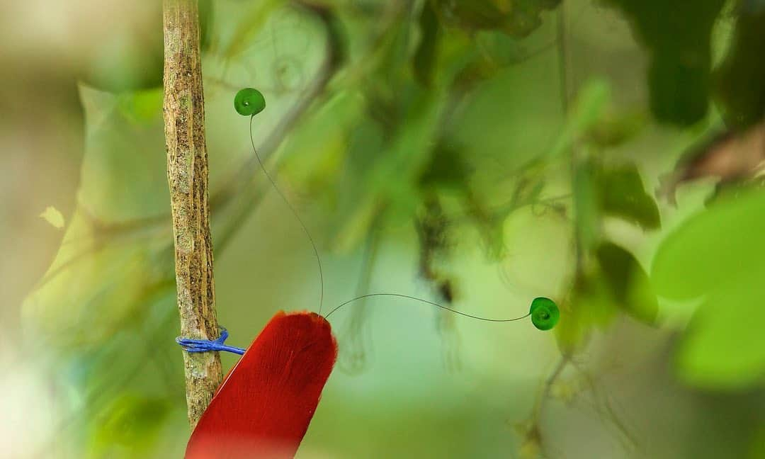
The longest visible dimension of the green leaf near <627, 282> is 5.5 centimetres.
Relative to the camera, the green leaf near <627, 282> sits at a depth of 44.2 centimetres.
